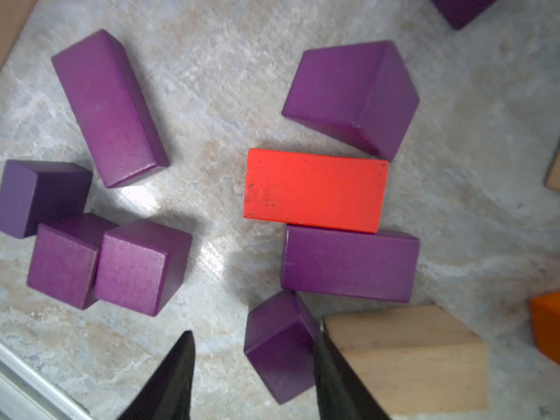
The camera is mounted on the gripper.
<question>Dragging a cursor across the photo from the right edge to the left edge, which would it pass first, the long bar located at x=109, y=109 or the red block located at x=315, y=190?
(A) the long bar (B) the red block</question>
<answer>(B)</answer>
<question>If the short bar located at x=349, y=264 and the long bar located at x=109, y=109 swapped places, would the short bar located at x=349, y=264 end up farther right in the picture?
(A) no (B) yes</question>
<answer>(A)</answer>
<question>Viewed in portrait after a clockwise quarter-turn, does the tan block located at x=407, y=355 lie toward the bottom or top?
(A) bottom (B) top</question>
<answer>(A)</answer>
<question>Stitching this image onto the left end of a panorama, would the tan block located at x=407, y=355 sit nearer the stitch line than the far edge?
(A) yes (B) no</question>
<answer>(A)</answer>
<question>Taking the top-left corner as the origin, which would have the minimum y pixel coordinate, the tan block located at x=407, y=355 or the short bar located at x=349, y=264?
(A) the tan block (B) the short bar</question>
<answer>(B)</answer>
